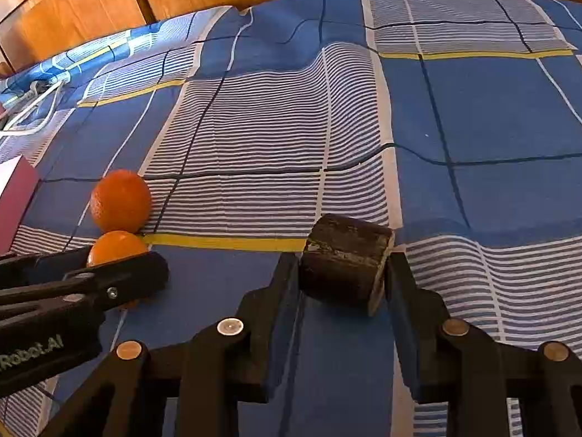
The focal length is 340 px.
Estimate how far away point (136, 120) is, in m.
0.256
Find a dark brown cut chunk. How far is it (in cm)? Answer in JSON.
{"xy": [347, 262], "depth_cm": 11.0}
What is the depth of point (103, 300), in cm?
9.9
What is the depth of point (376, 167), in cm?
16.2
